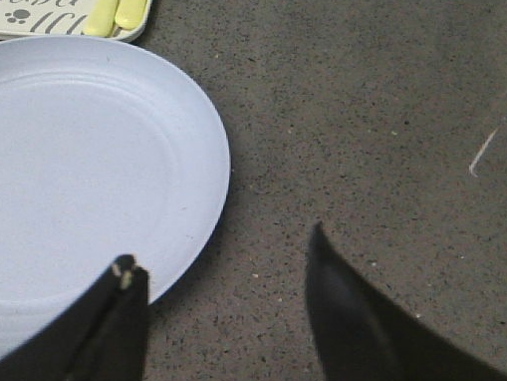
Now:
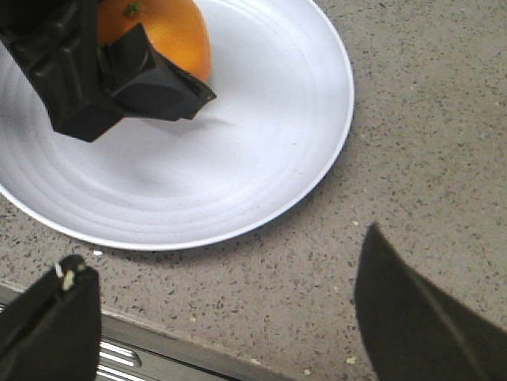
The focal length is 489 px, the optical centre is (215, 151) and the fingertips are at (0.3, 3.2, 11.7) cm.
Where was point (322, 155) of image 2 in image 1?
[209, 216]
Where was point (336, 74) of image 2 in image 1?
[212, 134]
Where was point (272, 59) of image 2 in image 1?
[152, 129]
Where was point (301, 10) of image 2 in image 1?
[172, 79]
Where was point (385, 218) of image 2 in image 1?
[284, 264]
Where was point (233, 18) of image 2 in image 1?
[109, 97]
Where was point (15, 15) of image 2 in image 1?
out of view
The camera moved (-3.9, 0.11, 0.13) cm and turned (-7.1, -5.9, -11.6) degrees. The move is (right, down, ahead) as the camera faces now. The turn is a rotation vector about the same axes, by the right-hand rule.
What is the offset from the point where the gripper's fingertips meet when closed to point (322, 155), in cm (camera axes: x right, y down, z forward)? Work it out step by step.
Same point in image 1: (209, 216)
Lens distortion: small
Without the rotation = (209, 216) rotated by (7.1, 5.9, 11.6) degrees = (252, 158)
Disparity in x = 252 - 322 = -70 px
Pixels from centre = 252 - 215 = 37 px
Depth = (focal length * move right - pixels from centre * move ahead) / disparity = (489 * (-3.9) - 37 * 0.13) / (-70) = (-1907.1 - 4.81) / (-70) = -1911.91 / (-70) = 27.3 cm
Right of the camera = (x - centre x) * depth / focal length = (322 - 215) * 27.3 / 489 = 6.0 cm
Down from the camera = (y - centre y) * depth / focal length = (155 - 151) * 27.3 / 489 = 0.2 cm
Offset = (right, down, depth) - fingertips = (6.0, 0.2, 27.3) - (0.3, 3.2, 11.7) = (5.7, -3.0, 15.6) cm
Between the fingers? no
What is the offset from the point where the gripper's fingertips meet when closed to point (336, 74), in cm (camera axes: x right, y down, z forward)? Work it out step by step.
Same point in image 1: (212, 134)
Lens distortion: small
Without the rotation = (212, 134) rotated by (7.1, 5.9, 11.6) degrees = (272, 78)
Disparity in x = 272 - 336 = -64 px
Pixels from centre = 272 - 215 = 57 px
Depth = (focal length * move right - pixels from centre * move ahead) / disparity = (489 * (-3.9) - 57 * 0.13) / (-64) = (-1907.1 - 7.41) / (-64) = -1914.51 / (-64) = 29.9 cm
Right of the camera = (x - centre x) * depth / focal length = (336 - 215) * 29.9 / 489 = 7.4 cm
Down from the camera = (y - centre y) * depth / focal length = (74 - 151) * 29.9 / 489 = -4.7 cm
Offset = (right, down, depth) - fingertips = (7.4, -4.7, 29.9) - (0.3, 3.2, 11.7) = (7.1, -7.9, 18.2) cm
Between the fingers? no
